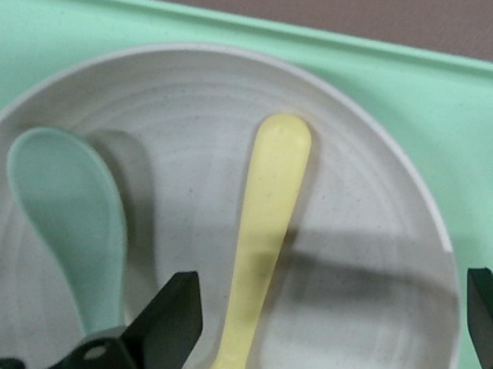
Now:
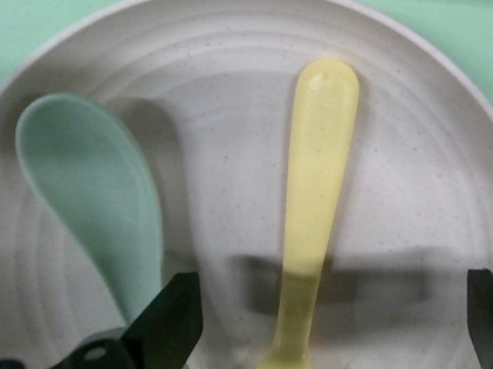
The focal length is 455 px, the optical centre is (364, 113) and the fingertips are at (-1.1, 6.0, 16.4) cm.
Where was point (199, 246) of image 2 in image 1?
[160, 267]
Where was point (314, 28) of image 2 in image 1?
[275, 87]
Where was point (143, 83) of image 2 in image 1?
[123, 119]
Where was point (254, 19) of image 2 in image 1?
[224, 74]
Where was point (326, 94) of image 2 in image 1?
[280, 146]
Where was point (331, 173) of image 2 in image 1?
[280, 216]
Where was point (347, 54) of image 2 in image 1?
[303, 111]
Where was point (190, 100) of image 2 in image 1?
[164, 136]
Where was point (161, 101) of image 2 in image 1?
[138, 135]
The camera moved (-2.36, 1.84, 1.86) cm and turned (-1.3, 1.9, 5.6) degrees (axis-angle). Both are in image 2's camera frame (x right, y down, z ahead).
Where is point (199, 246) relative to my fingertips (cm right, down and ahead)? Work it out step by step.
Match in image 1: (160, 267)
Lens distortion: small
With the camera's turn undone = (160, 267) rotated by (1.3, -1.9, -5.6) degrees = (159, 278)
Shift in x = 159 - 199 = -40 px
Pixels from centre = 159 - 364 = -205 px
Depth = (focal length * move right - pixels from centre * move ahead) / shift = (455 * (-2.36) - (-205) * 1.86) / (-40) = (-1073.8 - (-381.3)) / (-40) = -692.5 / (-40) = 17.3 cm
Right of the camera = (x - centre x) * depth / focal length = (199 - 364) * 17.3 / 455 = -6.3 cm
Down from the camera = (y - centre y) * depth / focal length = (246 - 113) * 17.3 / 455 = 5.1 cm
From the fingertips = (right, down, depth) - fingertips = (-6.3, 5.1, 17.3) - (-1.1, 6.0, 16.4) = (-5.2, -0.9, 0.9) cm
Between the fingers? no
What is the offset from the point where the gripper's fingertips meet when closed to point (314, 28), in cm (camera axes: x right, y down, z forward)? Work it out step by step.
Match in image 1: (275, 87)
Lens distortion: small
With the camera's turn undone = (275, 87) rotated by (1.3, -1.9, -5.6) degrees = (256, 86)
Shift in x = 256 - 314 = -58 px
Pixels from centre = 256 - 364 = -108 px
Depth = (focal length * move right - pixels from centre * move ahead) / shift = (455 * (-2.36) - (-108) * 1.86) / (-58) = (-1073.8 - (-200.88)) / (-58) = -872.92 / (-58) = 15.1 cm
Right of the camera = (x - centre x) * depth / focal length = (314 - 364) * 15.1 / 455 = -1.7 cm
Down from the camera = (y - centre y) * depth / focal length = (28 - 113) * 15.1 / 455 = -2.8 cm
From the fingertips = (right, down, depth) - fingertips = (-1.7, -2.8, 15.1) - (-1.1, 6.0, 16.4) = (-0.6, -8.8, -1.3) cm
Between the fingers? no
